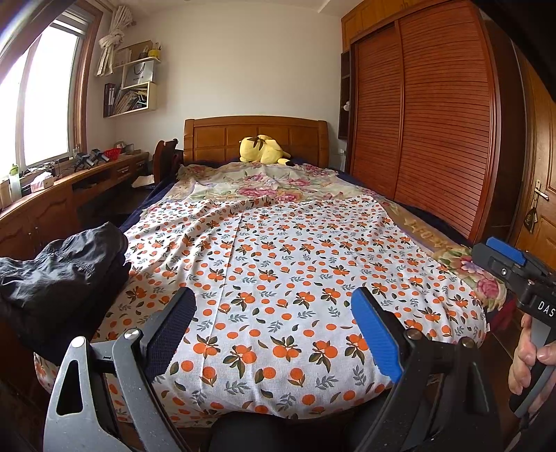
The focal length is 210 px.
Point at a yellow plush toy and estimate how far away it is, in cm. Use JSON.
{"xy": [263, 150], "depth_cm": 174.8}
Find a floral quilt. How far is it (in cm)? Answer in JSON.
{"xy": [273, 248], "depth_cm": 64.4}
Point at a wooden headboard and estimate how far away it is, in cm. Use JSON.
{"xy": [209, 138], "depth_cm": 183.4}
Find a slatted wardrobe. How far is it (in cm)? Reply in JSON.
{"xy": [429, 143], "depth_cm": 84.3}
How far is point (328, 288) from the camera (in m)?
0.483
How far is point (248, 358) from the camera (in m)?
0.302
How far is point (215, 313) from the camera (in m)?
0.396
